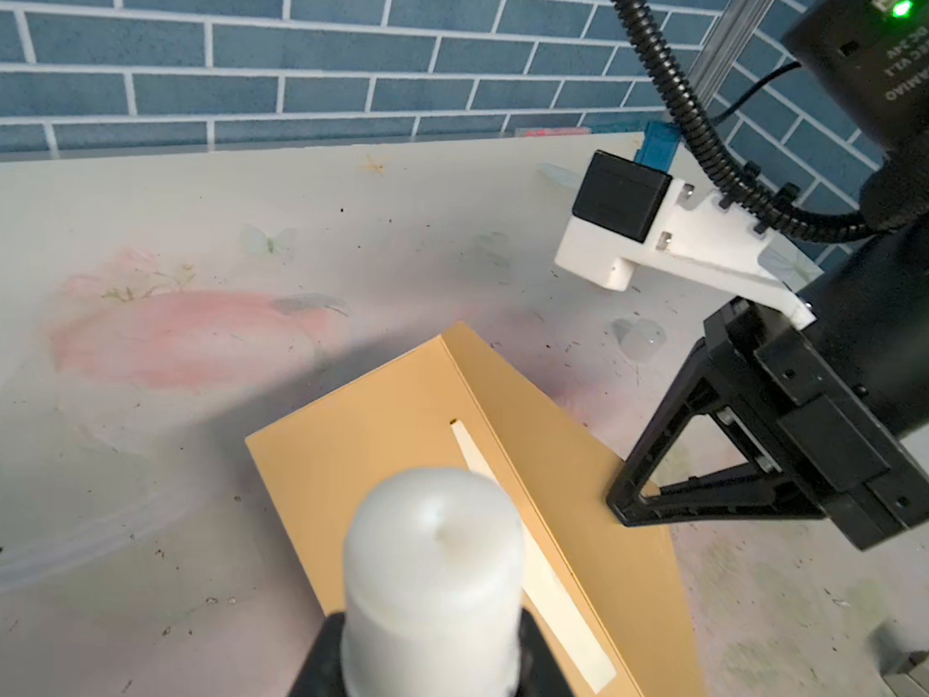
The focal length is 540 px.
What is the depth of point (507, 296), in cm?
45.3
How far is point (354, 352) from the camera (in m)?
0.379
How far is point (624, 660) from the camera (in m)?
0.251
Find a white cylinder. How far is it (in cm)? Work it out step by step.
Location: (436, 538)
Edge pixels: (346, 609), (520, 614)
Apparent span = √((520 - 346)² + (614 - 609)²) = 174 px
Actual span ≈ 2.1 cm
Distance = focal length · actual span / apparent span = 540 · 2.1 / 174 = 6.5 cm
